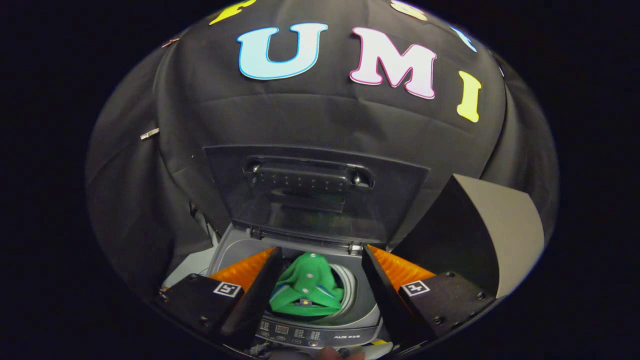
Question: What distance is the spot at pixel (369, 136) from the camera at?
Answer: Roughly 567 millimetres.

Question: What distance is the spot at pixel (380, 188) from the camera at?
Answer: Roughly 235 millimetres.

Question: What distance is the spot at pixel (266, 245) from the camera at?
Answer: Roughly 299 millimetres.

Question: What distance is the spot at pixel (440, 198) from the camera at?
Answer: Roughly 220 millimetres.

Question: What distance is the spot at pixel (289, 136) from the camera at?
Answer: Roughly 562 millimetres.

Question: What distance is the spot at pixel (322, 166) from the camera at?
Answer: Roughly 222 millimetres.

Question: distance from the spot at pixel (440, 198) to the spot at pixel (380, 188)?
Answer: It comes to 109 millimetres.

